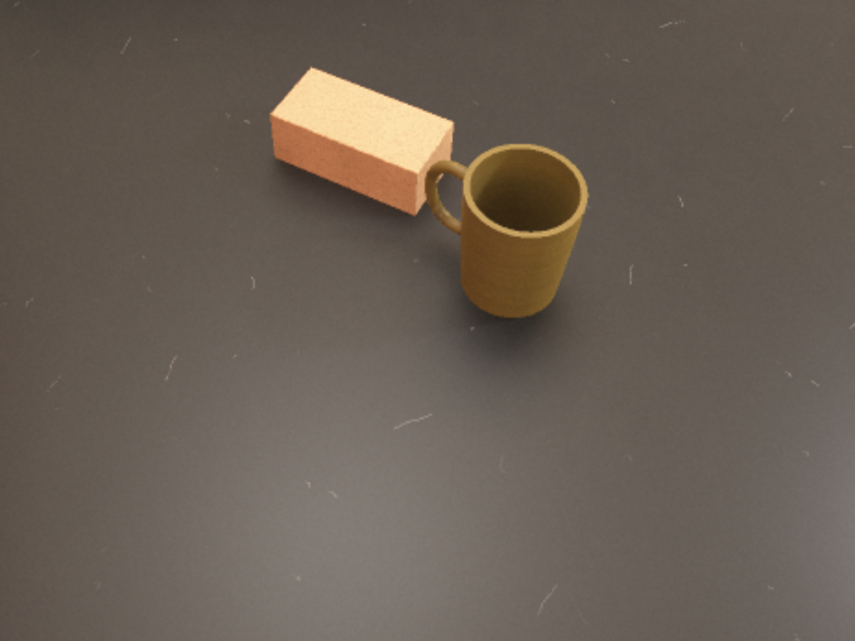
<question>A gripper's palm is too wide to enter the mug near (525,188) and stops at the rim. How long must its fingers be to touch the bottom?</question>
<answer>4 in</answer>
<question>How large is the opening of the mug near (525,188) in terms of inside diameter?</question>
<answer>3 in</answer>
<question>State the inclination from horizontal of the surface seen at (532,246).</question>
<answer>89°</answer>
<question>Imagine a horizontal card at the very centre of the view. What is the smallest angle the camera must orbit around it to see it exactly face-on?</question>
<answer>34°</answer>
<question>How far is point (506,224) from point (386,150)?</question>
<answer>4 in</answer>
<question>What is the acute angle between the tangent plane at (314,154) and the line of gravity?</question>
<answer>0°</answer>
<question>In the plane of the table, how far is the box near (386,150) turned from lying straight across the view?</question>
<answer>27°</answer>
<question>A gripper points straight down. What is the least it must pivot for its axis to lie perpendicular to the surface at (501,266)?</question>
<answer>87°</answer>
